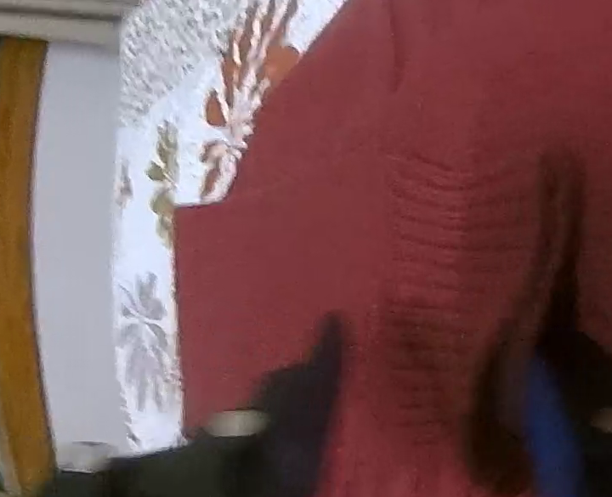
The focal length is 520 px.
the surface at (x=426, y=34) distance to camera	16.8 centimeters
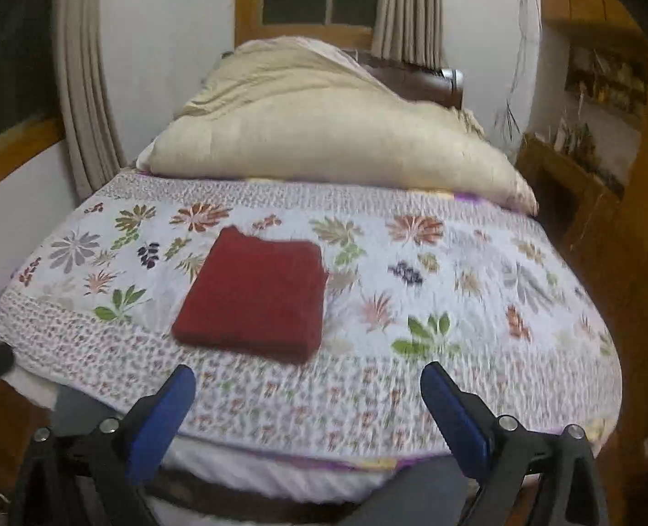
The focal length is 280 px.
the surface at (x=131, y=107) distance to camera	134.2 centimeters
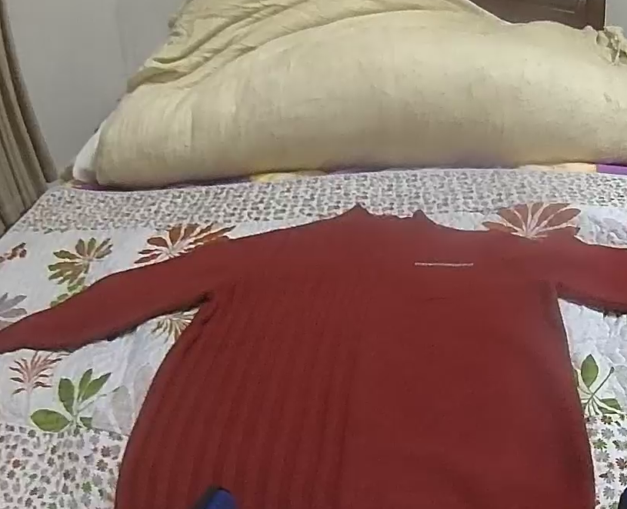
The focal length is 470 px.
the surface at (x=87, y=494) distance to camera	42.0 centimeters
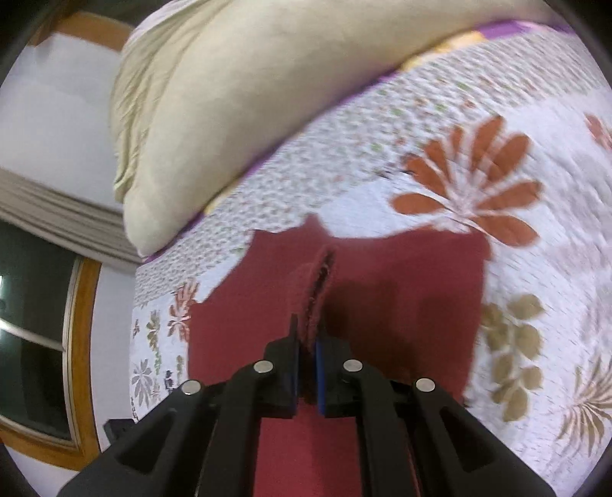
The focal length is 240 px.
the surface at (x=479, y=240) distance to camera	15.9 centimeters
